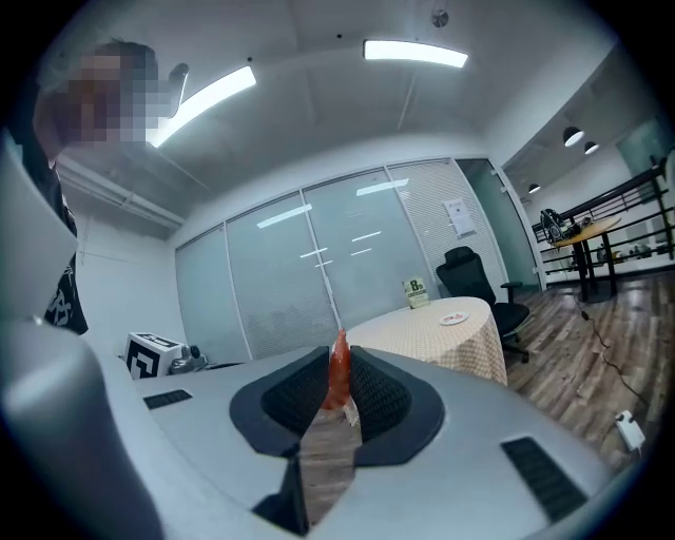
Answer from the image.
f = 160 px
Find the depth of pixel (411, 132). I need it in centimetres. Return JSON. -> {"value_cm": 184}
how far away is the shrimp at (338, 371) from the camera in this shot
I need it in centimetres. Return JSON. -> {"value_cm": 10}
Find the depth of pixel (423, 211). I need it in centimetres. Return JSON. -> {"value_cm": 167}
Tell me the distance between pixel (383, 142) and the shrimp at (338, 371). I need it in centimetres. Return JSON. -> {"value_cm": 259}
How far off is pixel (383, 142) from whoever took this picture in centimetres? Return JSON. -> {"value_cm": 184}
